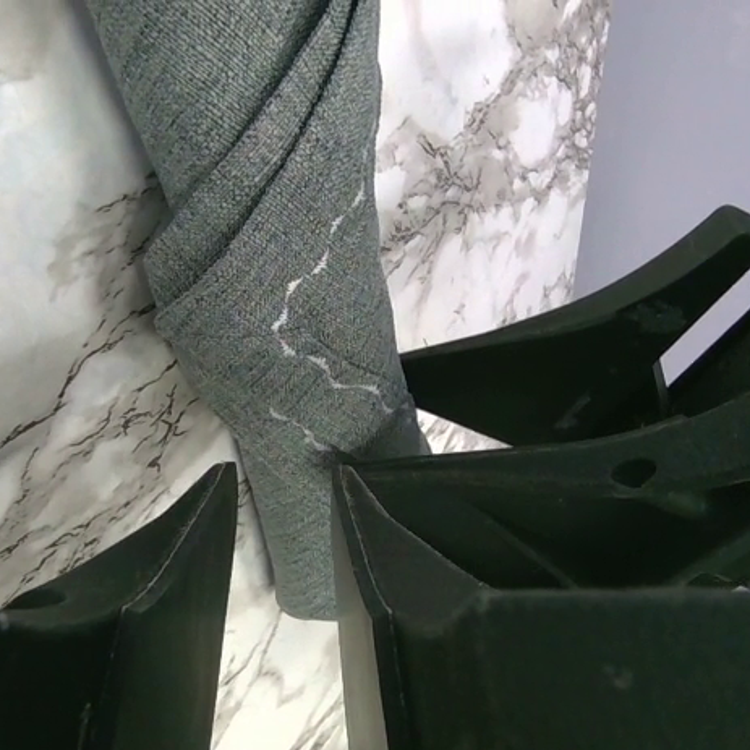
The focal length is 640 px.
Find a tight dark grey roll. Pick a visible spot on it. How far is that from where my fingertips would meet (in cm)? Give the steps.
Where the fingertips would meet: pixel (281, 476), depth ≈ 14.9 cm
Tight dark grey roll: pixel (251, 96), depth ≈ 13.6 cm
Ahead = object depth − fingertip depth = 13.6 − 14.9 = -1.3 cm
Right of the fingertips ≈ -0.6 cm
Down from the fingertips ≈ -8.4 cm
Straight-line distance = √(ahead² + right² + down²) = √((-1.3)² + (-0.6)² + (-8.4)²) = 8.5 cm
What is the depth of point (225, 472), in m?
0.140
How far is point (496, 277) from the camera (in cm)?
39.7
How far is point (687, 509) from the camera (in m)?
0.143
